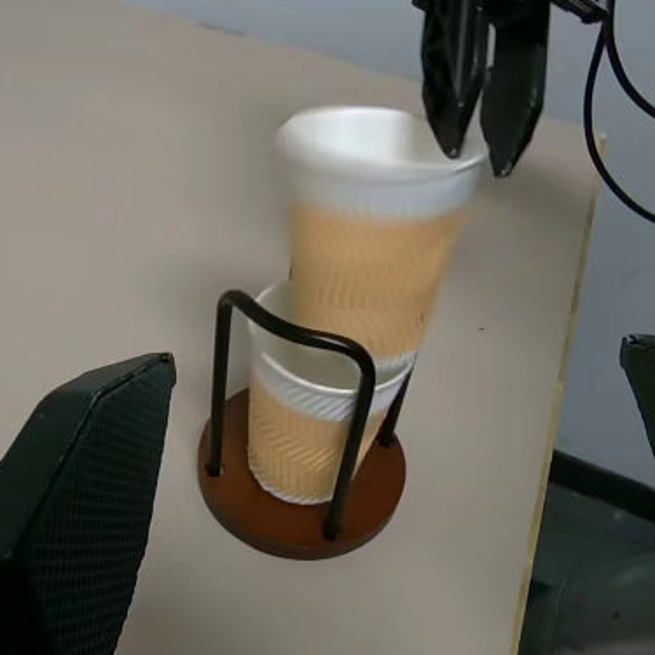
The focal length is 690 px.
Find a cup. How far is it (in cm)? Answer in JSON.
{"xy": [379, 201], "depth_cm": 22.4}
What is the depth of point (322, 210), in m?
0.231
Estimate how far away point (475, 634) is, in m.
0.279
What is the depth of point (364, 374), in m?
0.244
